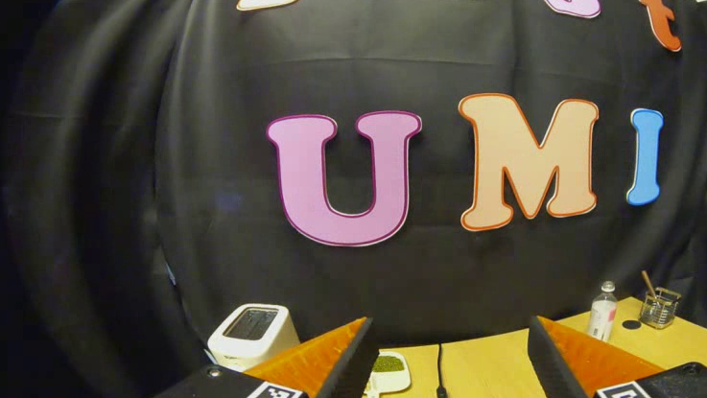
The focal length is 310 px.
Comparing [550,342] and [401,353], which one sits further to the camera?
[401,353]

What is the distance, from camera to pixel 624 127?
511 millimetres

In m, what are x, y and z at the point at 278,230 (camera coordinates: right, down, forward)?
(-0.166, 0.077, 0.652)

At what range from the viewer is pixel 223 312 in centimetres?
70.8

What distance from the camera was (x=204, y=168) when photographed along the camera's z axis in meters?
0.65

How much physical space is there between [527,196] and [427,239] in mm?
234

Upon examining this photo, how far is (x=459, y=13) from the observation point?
0.54 m

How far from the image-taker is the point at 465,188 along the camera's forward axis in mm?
585

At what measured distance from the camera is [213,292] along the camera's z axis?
2.294ft

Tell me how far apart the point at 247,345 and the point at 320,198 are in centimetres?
36.1

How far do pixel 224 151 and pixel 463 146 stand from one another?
1.695 feet

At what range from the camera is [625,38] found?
46.6 cm

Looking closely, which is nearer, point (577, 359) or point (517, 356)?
point (577, 359)

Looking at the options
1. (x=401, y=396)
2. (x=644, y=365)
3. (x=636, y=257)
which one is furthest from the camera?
(x=636, y=257)

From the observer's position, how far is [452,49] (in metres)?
0.55

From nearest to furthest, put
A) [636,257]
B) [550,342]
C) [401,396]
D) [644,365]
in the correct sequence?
[644,365] → [550,342] → [401,396] → [636,257]

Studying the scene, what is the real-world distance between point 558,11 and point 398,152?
1.912ft

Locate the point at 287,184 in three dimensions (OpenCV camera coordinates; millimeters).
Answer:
(-140, -32, 632)

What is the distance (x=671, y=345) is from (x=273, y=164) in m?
1.03

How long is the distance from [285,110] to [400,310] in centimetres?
54.5

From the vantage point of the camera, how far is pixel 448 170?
584mm

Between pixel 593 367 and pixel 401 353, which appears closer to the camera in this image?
pixel 593 367

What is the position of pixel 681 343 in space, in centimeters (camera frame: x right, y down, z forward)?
(69.6, 42.6, 31.4)
